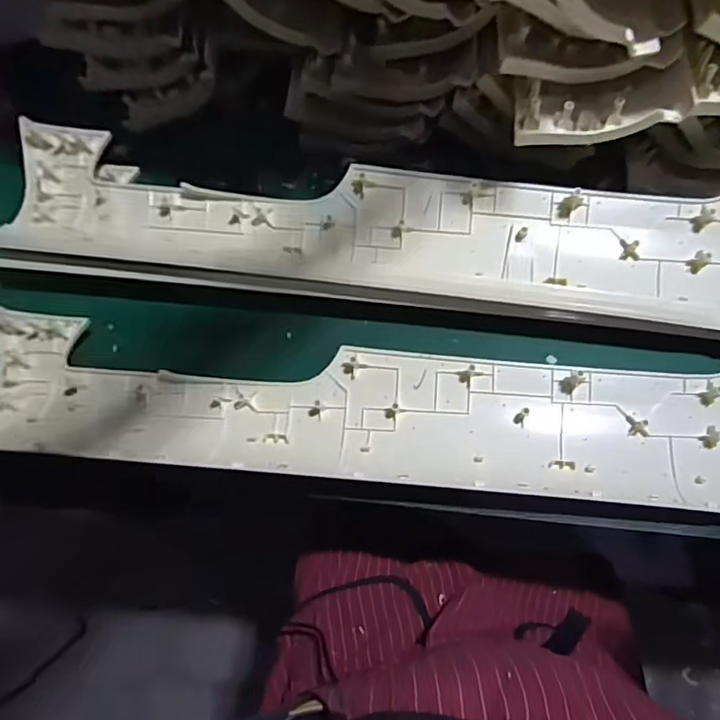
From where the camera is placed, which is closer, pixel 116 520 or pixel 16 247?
pixel 16 247

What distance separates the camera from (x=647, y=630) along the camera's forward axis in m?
1.028

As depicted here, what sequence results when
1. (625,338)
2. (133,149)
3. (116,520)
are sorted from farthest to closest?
(116,520)
(133,149)
(625,338)

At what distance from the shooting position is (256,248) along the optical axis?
505 millimetres

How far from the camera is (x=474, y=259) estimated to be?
1.582 ft

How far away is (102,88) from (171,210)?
175 mm

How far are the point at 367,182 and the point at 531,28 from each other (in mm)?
178

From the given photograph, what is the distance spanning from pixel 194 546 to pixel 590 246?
0.875 meters

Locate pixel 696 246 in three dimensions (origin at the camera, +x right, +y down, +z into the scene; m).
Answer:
(0.315, -0.104, 0.452)

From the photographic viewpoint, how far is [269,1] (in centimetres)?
51.6

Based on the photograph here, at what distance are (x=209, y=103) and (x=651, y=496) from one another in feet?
1.920

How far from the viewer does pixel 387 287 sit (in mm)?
493

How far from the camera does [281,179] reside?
59.9 cm

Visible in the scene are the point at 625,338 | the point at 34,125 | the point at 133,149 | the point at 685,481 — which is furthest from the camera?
the point at 133,149

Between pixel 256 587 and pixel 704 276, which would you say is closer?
pixel 704 276

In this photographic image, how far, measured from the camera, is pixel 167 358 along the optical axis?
508 mm

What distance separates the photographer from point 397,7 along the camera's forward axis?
1.582 feet

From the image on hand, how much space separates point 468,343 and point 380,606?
10.96 inches

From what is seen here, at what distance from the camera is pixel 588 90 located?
1.464 feet

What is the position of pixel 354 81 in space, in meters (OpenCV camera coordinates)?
(0.003, -0.250, 0.518)

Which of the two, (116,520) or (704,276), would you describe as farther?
(116,520)

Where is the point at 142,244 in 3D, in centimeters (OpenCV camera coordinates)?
(-18.4, -9.5, 51.1)

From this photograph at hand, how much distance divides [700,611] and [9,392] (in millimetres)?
1336
